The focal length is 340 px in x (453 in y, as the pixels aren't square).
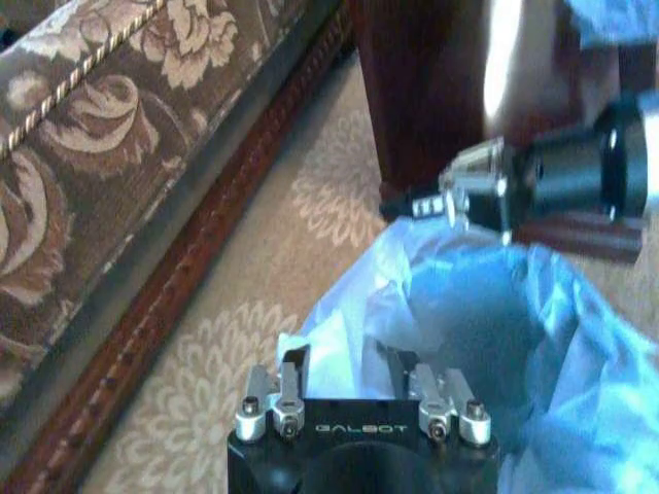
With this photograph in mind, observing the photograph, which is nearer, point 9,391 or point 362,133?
point 9,391

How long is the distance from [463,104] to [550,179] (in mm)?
329

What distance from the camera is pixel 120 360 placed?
60.9cm

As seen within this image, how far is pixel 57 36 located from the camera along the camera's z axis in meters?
0.482

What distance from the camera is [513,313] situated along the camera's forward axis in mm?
315

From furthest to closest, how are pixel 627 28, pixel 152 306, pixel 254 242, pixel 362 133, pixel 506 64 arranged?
pixel 362 133
pixel 254 242
pixel 152 306
pixel 506 64
pixel 627 28

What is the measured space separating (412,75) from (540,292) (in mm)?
367

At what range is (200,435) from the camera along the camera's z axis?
2.057 ft

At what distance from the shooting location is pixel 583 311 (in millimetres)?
275

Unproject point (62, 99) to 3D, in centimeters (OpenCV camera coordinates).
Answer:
(-37.0, -15.5, 45.4)

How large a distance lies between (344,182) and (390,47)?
14.29 inches

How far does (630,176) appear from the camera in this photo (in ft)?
0.768

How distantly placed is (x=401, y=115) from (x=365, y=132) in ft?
1.236

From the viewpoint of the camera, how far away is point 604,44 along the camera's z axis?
0.424m

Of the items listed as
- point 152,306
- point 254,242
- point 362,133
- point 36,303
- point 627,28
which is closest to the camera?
point 627,28

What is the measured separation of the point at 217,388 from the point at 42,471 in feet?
0.893

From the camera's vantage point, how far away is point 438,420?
0.120 metres

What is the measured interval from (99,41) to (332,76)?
32.72 inches

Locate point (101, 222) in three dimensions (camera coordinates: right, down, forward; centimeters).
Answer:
(-34.1, -3.1, 48.9)

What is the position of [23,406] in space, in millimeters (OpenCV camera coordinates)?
(-461, 172, 494)

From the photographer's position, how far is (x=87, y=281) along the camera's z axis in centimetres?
48.1

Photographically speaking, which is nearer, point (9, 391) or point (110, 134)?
point (9, 391)

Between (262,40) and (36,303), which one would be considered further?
(262,40)
